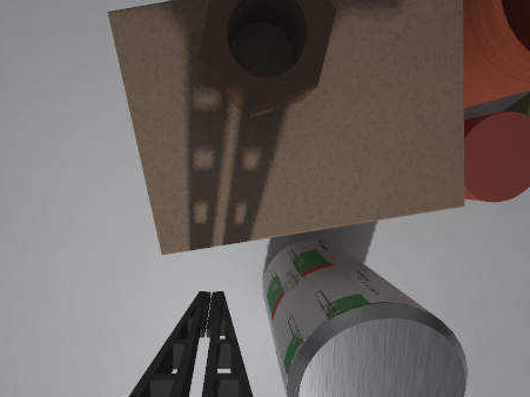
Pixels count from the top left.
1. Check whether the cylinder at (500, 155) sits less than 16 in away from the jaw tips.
yes
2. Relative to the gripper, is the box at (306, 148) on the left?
no
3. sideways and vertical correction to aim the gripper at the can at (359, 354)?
right: 2.3 in; down: 0.3 in
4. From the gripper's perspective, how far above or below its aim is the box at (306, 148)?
up: 2.8 in
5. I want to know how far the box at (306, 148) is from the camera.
approximately 4.5 in
